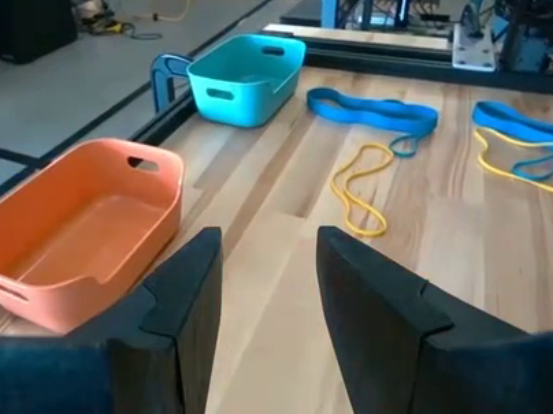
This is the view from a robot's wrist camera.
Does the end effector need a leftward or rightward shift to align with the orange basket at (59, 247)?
Left
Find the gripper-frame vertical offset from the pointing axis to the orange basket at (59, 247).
Down by 12.0 centimetres
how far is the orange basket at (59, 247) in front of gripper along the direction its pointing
20.9 centimetres
